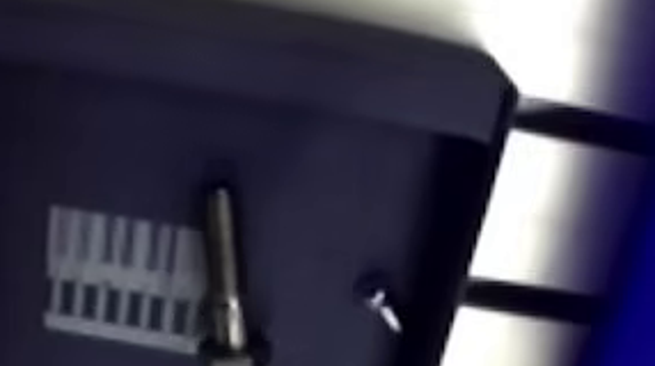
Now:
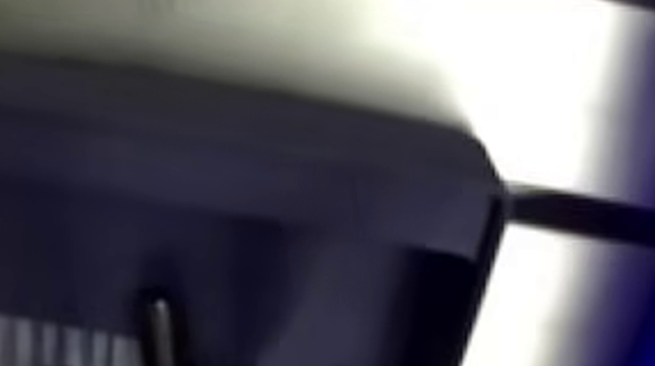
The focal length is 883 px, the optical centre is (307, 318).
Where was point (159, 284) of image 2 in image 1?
[220, 178]
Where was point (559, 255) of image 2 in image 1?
[557, 158]
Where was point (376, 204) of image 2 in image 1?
[409, 95]
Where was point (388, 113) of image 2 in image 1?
[414, 34]
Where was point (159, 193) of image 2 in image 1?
[231, 84]
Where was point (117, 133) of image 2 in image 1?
[199, 35]
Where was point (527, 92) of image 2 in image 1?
[529, 19]
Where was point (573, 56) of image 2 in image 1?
out of view
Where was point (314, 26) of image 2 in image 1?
out of view
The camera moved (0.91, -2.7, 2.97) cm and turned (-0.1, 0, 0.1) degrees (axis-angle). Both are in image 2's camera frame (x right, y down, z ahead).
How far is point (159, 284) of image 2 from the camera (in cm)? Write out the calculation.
In image 1: (220, 178)
Lens distortion: small
Corrected for the turn = (220, 178) rotated by (0.1, 0, -0.1) degrees = (220, 177)
Parallax in y = 177 - 284 = -107 px
Pixels from centre = 177 - 318 = -141 px
Depth = (focal length * move down - pixels from centre * move ahead) / parallax = (883 * (-2.7) - (-141) * 2.97) / (-107) = (-2384.1 - (-418.77)) / (-107) = -1965.33 / (-107) = 18.4 cm
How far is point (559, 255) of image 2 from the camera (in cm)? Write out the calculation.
In image 1: (557, 158)
Lens distortion: too large to triangulate
Depth: about 18.2 cm
